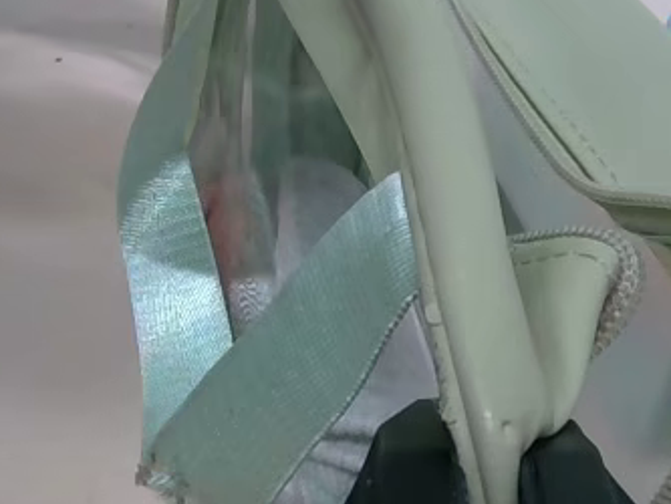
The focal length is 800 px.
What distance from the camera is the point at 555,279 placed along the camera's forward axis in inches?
3.46

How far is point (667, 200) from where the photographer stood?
0.096 metres

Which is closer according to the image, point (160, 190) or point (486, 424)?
point (486, 424)

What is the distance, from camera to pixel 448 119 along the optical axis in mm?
96

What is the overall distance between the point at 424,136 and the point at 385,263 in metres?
0.016

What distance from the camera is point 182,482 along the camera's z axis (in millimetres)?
120

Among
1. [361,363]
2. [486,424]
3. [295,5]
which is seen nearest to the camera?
[486,424]

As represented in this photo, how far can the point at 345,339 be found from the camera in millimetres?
98

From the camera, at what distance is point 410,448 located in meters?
0.073

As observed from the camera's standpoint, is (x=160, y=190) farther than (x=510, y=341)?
Yes

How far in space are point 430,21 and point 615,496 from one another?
0.066 m

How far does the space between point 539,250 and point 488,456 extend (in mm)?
30

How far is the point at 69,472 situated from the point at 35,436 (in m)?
0.016

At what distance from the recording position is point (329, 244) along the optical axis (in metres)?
0.101

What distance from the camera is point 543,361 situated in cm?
8.1

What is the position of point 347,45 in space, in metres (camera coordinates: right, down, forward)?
(0.002, -0.031, 0.125)

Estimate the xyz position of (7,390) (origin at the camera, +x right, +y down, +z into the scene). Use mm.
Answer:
(-99, 42, 244)

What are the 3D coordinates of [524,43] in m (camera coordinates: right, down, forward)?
(0.031, -0.034, 0.131)

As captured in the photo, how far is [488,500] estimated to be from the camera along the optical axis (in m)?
0.070

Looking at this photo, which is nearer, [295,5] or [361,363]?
[361,363]

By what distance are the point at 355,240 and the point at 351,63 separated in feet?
0.125

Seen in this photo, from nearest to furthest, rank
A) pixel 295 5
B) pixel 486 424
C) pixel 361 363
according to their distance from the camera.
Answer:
pixel 486 424 → pixel 361 363 → pixel 295 5

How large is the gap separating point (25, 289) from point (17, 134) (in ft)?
0.306
